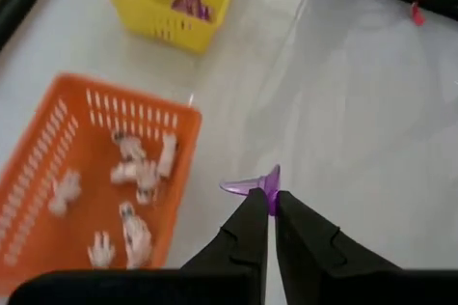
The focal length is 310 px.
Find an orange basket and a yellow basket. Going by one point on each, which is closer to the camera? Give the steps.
Orange basket: at (48, 190), depth ≈ 24.1 cm
Yellow basket: at (171, 13), depth ≈ 28.6 cm
Depths: 24.1 < 28.6
Answer: orange basket
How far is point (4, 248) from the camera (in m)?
0.205
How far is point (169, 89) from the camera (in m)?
0.315
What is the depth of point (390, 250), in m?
0.300
